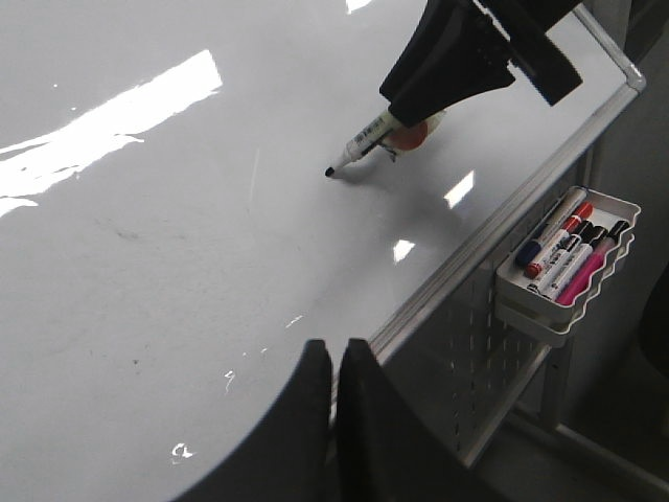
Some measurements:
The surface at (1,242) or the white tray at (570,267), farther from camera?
I think the white tray at (570,267).
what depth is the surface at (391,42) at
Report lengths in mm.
About 415 mm from the camera.
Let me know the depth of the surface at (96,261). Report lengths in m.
The surface at (96,261) sits about 0.28 m away.
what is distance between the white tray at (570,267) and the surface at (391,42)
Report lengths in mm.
They're about 329 mm apart.
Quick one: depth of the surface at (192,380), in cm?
29 cm or so.
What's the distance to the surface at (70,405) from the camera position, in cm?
Around 26 cm.
